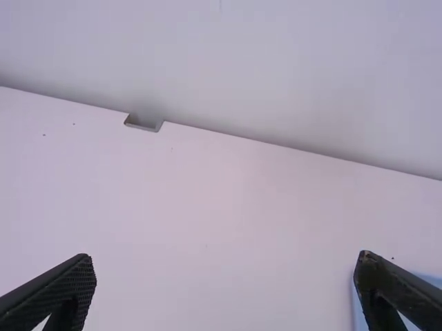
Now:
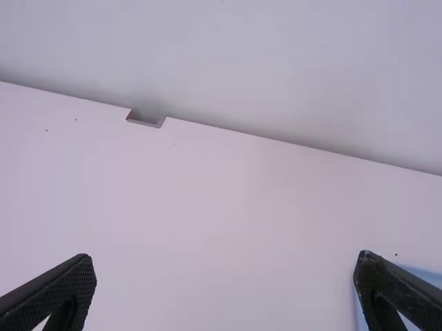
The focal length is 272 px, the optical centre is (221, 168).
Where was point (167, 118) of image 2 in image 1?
[165, 122]
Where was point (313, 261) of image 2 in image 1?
[311, 264]
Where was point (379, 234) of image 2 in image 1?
[376, 237]
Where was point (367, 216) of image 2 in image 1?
[364, 219]
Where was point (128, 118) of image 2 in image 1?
[125, 123]
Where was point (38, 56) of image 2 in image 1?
[36, 61]
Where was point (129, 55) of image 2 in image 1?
[127, 60]
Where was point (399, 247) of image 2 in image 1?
[397, 249]
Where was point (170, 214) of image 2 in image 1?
[168, 218]
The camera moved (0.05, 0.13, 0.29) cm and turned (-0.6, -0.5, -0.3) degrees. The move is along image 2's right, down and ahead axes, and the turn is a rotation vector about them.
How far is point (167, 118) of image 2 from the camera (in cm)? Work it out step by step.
In image 1: (165, 122)
Lens distortion: small
Without the rotation = (165, 122) rotated by (0.6, 0.5, 0.3) degrees = (168, 119)
Disparity in x = 168 - 167 = 1 px, too small to triangulate
Depth ≈ 48.2 cm
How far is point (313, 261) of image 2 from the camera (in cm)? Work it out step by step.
In image 1: (311, 264)
Lens distortion: small
Without the rotation = (311, 264) rotated by (0.6, 0.5, 0.3) degrees = (313, 262)
Disparity in y = 262 - 261 = 1 px, too small to triangulate
Depth ≈ 34.3 cm
